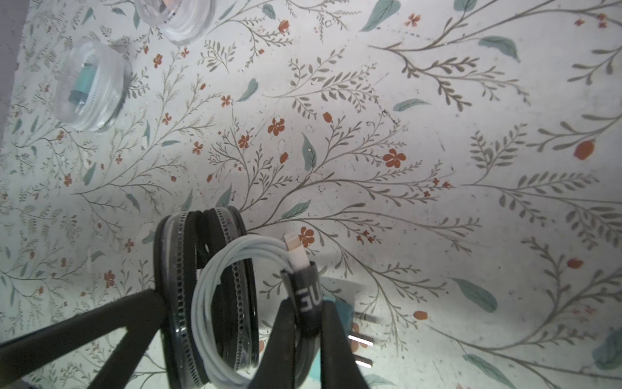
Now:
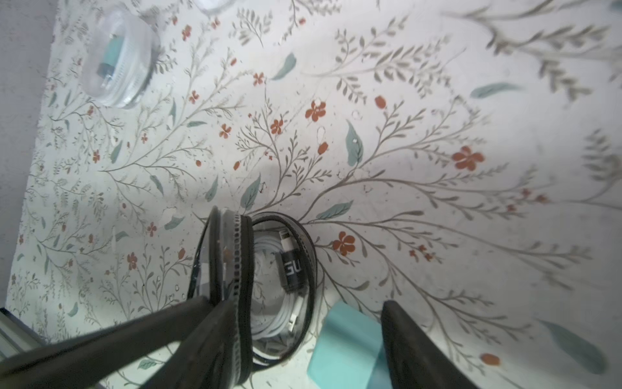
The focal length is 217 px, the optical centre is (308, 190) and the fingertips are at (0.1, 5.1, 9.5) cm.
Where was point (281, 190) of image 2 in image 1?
[250, 196]
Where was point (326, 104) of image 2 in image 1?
[284, 120]
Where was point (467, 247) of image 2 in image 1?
[399, 228]
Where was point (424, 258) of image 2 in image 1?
[368, 241]
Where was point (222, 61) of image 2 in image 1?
[193, 86]
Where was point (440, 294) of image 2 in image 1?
[381, 269]
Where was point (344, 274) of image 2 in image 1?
[307, 263]
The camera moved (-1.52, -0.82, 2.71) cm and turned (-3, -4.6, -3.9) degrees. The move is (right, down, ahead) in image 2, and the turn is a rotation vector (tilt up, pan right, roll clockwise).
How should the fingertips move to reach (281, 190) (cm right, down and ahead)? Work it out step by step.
Match in image 1: (250, 196)
Lens distortion: small
Without the rotation = (250, 196) rotated by (3, 4.6, 3.9) degrees = (268, 181)
Parallax in x = 268 - 281 = -13 px
Pixels from centre = 268 - 308 = -40 px
Depth = (focal length · move right - pixels from centre · move ahead) / parallax = (217 · (-1.52) - (-40) · 2.71) / (-13) = (-329.84 - (-108.4)) / (-13) = -221.44 / (-13) = 17.0 cm
Right of the camera = (x - centre x) · depth / focal length = (281 - 308) · 17.0 / 217 = -2.1 cm
Down from the camera = (y - centre y) · depth / focal length = (190 - 190) · 17.0 / 217 = 0.0 cm
From the fingertips = (right, down, depth) - fingertips = (-2.1, 0.0, 17.0) - (0.1, 5.1, 9.5) = (-2.2, -5.1, 7.5) cm
Would the fingertips close on that exact spot? no
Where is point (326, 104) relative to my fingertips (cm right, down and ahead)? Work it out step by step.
Match in image 1: (284, 120)
Lens distortion: small
Without the rotation = (284, 120) rotated by (3, 4.6, 3.9) degrees = (306, 107)
Parallax in x = 306 - 326 = -20 px
Pixels from centre = 306 - 308 = -2 px
Depth = (focal length · move right - pixels from centre · move ahead) / parallax = (217 · (-1.52) - (-2) · 2.71) / (-20) = (-329.84 - (-5.42)) / (-20) = -324.42 / (-20) = 16.2 cm
Right of the camera ≈ 1.4 cm
Down from the camera ≈ -6.0 cm
From the fingertips = (right, down, depth) - fingertips = (1.4, -6.0, 16.2) - (0.1, 5.1, 9.5) = (1.3, -11.1, 6.7) cm
Would the fingertips close on that exact spot? no
